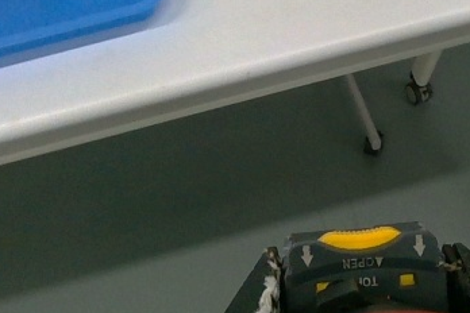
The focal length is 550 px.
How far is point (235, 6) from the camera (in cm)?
55.4
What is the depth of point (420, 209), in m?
1.213
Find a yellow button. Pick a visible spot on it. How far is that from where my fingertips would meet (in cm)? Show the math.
Where the fingertips would meet: pixel (365, 268), depth ≈ 10.0 cm
Yellow button: pixel (351, 240), depth ≈ 9.0 cm
Forward = object depth - fingertip depth = 9.0 - 10.0 = -1.0 cm
Right of the fingertips ≈ -0.3 cm
Down from the fingertips ≈ -0.7 cm
Straight-line distance = sqrt(forward^2 + right^2 + down^2) = sqrt((-1.0)^2 + (-0.3)^2 + (-0.7)^2) = 1.3 cm
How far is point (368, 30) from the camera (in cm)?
52.5
